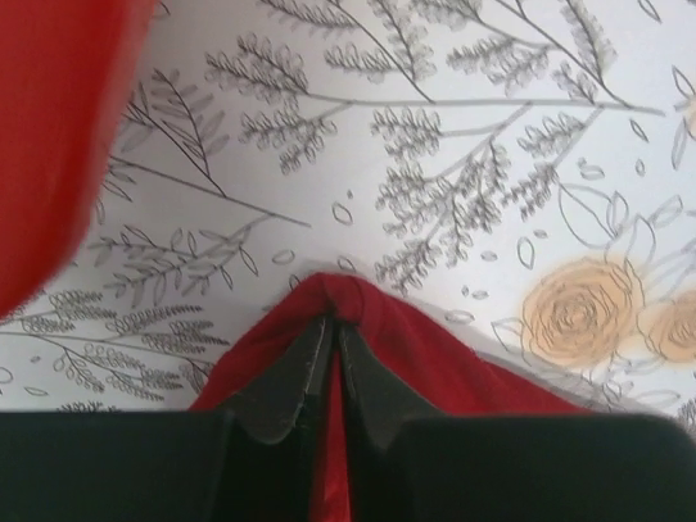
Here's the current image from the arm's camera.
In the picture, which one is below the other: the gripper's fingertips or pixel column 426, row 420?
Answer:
pixel column 426, row 420
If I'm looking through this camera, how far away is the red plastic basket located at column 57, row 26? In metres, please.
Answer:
0.049
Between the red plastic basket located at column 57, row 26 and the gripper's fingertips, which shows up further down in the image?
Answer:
the gripper's fingertips
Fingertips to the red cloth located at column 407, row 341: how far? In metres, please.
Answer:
0.022
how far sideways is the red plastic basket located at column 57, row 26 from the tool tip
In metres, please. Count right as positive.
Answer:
-0.026
